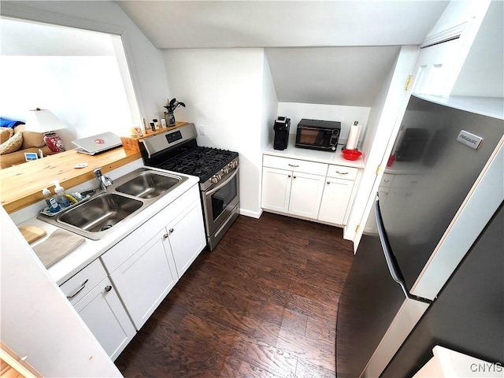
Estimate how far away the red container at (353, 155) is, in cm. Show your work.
Endpoints: (341, 154), (362, 155)
True size ≈ 21.6 cm
Size in pixels = sqrt((362 - 341)^2 + (155 - 154)^2) = 21 px
Focal length ≈ 200 px
Distance = focal length * true size / size in pixels = 200 * 21.6 / 21 = 205.7 cm
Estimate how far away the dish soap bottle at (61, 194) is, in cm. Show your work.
Endpoints: (54, 180), (66, 207)
True size ≈ 19.0 cm
Size in pixels = sqrt((66 - 54)^2 + (207 - 180)^2) = 30 px
Distance = focal length * true size / size in pixels = 200 * 19.0 / 30 = 126.7 cm
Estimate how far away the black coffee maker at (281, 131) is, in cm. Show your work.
Endpoints: (282, 116), (279, 150)
True size ≈ 38.9 cm
Size in pixels = sqrt((282 - 279)^2 + (150 - 116)^2) = 34 px
Distance = focal length * true size / size in pixels = 200 * 38.9 / 34 = 228.8 cm
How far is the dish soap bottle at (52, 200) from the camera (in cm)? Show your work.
Endpoints: (42, 189), (57, 212)
True size ≈ 17.1 cm
Size in pixels = sqrt((57 - 42)^2 + (212 - 189)^2) = 27 px
Distance = focal length * true size / size in pixels = 200 * 17.1 / 27 = 126.7 cm
